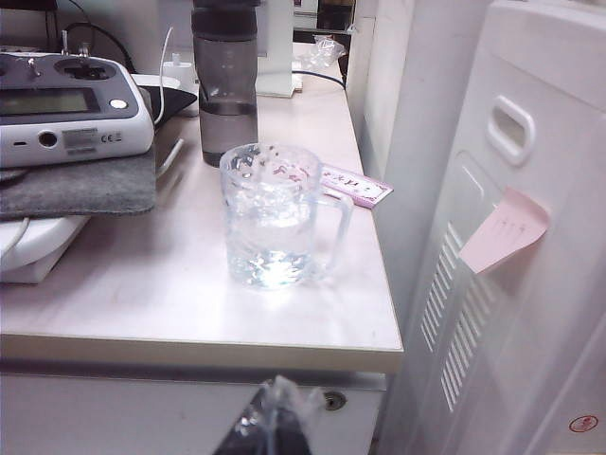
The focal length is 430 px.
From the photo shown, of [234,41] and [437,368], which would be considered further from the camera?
[437,368]

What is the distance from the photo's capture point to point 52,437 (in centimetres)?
37.9

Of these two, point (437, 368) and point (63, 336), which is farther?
point (437, 368)

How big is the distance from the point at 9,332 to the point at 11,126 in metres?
0.152

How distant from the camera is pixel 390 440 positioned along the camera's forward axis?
29.87 inches

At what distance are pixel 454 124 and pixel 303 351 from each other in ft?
1.153

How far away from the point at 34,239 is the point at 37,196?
0.037 meters

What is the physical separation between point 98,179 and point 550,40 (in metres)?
0.360

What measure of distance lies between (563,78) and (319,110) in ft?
1.630

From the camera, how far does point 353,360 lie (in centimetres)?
31.4

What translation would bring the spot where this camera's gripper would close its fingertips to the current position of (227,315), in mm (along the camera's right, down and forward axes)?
(-53, 27, 229)

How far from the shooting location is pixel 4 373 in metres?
0.328

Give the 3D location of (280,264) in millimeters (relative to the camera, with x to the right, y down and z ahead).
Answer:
(-24, 29, 345)

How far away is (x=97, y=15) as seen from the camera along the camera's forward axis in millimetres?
689

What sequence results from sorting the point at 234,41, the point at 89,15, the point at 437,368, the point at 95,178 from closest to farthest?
the point at 95,178, the point at 234,41, the point at 437,368, the point at 89,15

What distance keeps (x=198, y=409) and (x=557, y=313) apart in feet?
0.947

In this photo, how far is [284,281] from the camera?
1.168 feet

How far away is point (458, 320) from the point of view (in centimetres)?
47.4

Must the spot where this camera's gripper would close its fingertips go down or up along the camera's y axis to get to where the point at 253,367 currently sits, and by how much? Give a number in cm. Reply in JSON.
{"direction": "down", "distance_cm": 6.7}

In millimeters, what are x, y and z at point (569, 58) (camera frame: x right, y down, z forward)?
(176, -116, 294)

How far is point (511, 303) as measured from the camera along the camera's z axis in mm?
364

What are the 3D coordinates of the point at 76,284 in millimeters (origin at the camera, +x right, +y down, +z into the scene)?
(-185, 44, 340)

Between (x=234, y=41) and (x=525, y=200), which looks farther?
(x=234, y=41)

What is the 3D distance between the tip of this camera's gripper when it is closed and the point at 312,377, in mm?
251

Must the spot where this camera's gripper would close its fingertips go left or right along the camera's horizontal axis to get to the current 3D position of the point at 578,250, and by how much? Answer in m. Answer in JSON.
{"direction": "right", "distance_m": 0.184}

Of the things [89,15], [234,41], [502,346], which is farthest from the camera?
[89,15]

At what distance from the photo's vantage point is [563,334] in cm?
29.8
